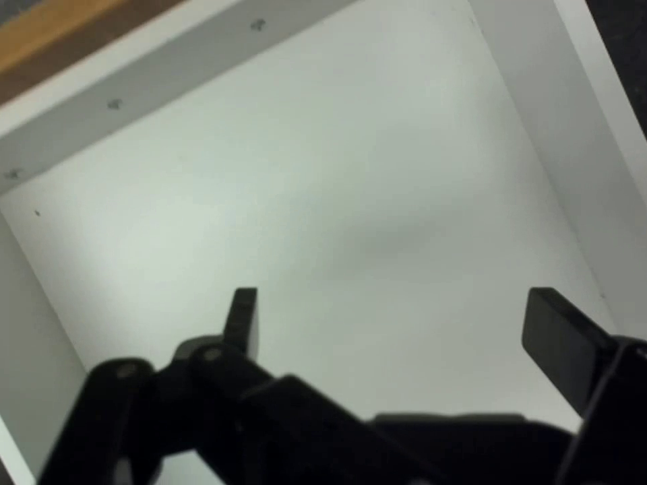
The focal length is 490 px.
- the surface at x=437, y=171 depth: 34.1 centimeters
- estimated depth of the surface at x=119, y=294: 35.3 centimeters
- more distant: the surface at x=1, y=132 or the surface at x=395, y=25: the surface at x=395, y=25
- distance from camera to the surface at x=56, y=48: 22.1 centimeters
